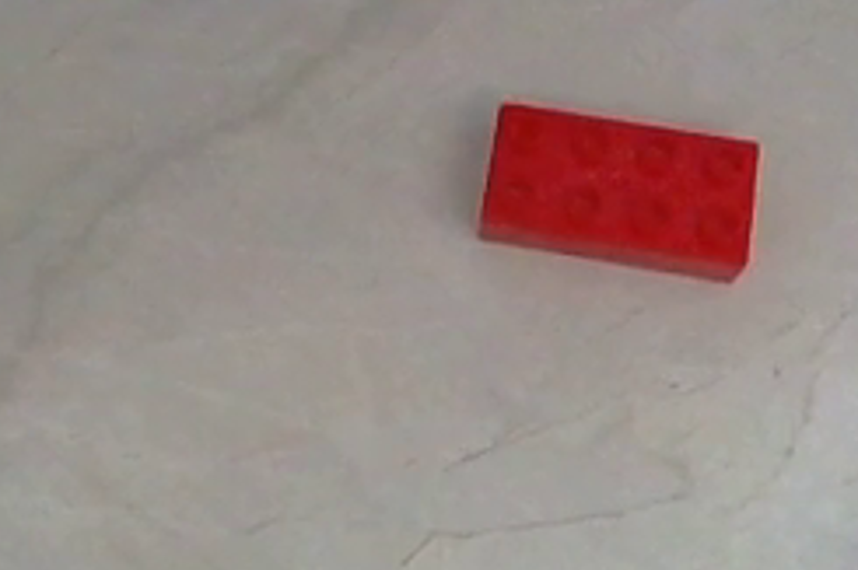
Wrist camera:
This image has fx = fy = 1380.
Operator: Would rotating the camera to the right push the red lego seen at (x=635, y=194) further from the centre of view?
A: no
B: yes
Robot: A
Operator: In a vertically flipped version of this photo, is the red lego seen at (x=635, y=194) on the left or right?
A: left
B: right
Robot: B
